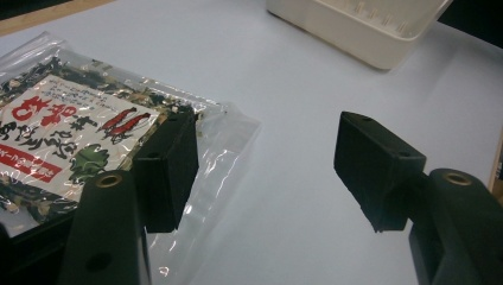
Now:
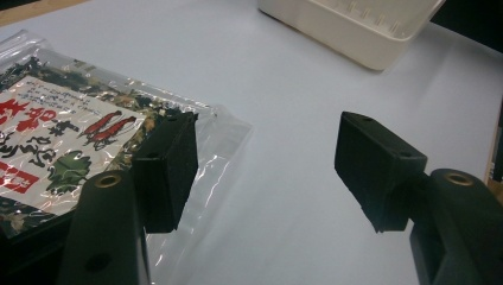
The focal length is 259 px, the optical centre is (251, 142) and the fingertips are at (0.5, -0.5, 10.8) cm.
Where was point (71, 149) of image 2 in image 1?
[90, 142]
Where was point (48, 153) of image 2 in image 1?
[69, 146]
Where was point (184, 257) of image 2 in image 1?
[196, 244]
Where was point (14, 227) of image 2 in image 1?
[41, 212]
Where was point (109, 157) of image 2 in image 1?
[126, 150]
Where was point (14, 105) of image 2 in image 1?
[38, 101]
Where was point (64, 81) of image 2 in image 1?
[83, 79]
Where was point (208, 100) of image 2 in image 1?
[219, 97]
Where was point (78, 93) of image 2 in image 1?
[96, 90]
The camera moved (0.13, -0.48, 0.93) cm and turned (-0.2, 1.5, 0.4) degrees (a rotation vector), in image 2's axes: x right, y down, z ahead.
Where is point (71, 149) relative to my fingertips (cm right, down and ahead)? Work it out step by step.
Match in image 1: (90, 142)
Lens distortion: small
Without the rotation = (90, 142) rotated by (0.2, -1.5, -0.4) degrees = (80, 142)
Shift in x = 80 - 71 = 9 px, too small to triangulate
Estimated depth ≈ 19.3 cm
Right of the camera ≈ -13.6 cm
Down from the camera ≈ 0.5 cm
Offset = (right, down, depth) - fingertips = (-13.6, 0.5, 19.3) - (0.5, -0.5, 10.8) = (-14.1, 1.0, 8.5) cm
Between the fingers? no
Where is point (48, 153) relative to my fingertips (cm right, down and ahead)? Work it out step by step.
Match in image 1: (69, 146)
Lens distortion: small
Without the rotation = (69, 146) rotated by (0.2, -1.5, -0.4) degrees = (59, 146)
Shift in x = 59 - 48 = 11 px
Pixels from centre = 59 - 251 = -192 px
Depth = (focal length · move right - pixels from centre · move ahead) / shift = (259 · 0.13 - (-192) · 0.93) / 11 = (33.67 - (-178.56)) / 11 = 212.23 / 11 = 19.3 cm
Right of the camera ≈ -15.4 cm
Down from the camera ≈ 0.8 cm
Offset = (right, down, depth) - fingertips = (-15.4, 0.8, 19.3) - (0.5, -0.5, 10.8) = (-15.9, 1.3, 8.5) cm
Between the fingers? no
